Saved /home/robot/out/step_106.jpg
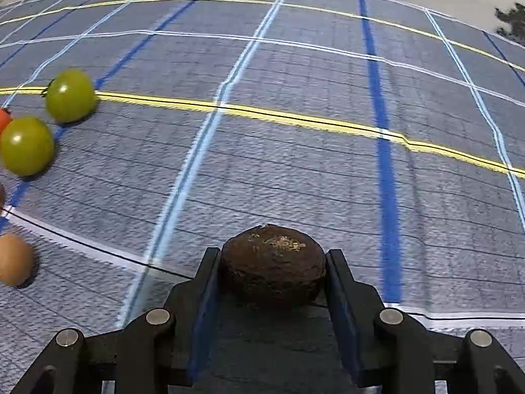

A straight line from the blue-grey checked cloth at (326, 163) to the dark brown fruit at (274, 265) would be 8.1 cm long.
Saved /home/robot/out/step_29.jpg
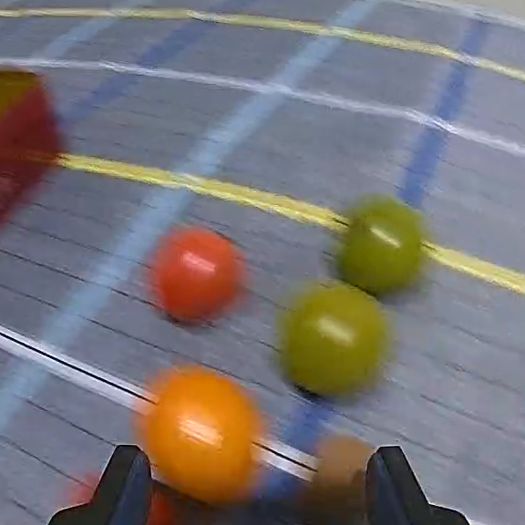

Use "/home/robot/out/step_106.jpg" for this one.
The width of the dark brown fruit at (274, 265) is 3.6 cm.
